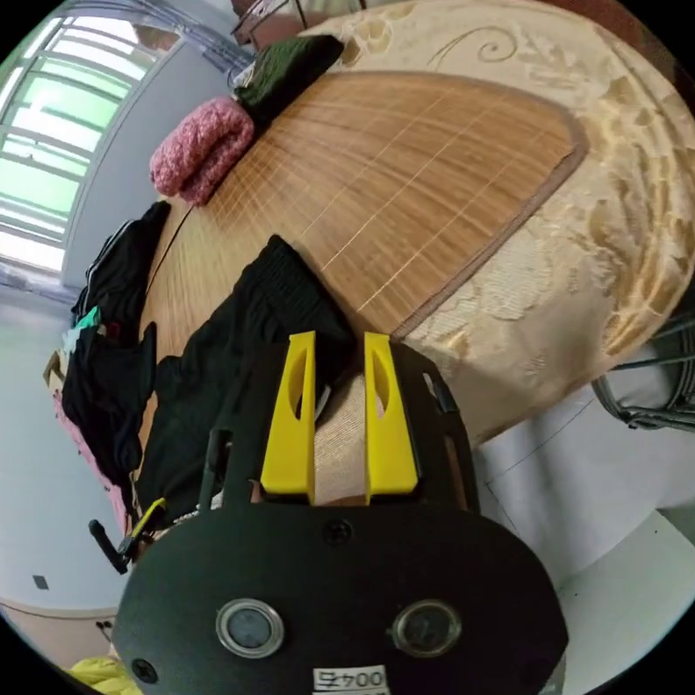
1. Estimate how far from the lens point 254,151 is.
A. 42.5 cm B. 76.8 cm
A.
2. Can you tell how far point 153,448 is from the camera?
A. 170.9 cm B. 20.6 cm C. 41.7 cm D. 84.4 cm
C.
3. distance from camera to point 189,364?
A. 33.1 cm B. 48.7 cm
A.
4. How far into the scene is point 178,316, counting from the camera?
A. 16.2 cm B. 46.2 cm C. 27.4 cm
B.
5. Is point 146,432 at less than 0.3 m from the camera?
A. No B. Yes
A.
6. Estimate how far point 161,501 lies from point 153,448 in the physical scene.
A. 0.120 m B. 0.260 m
A.
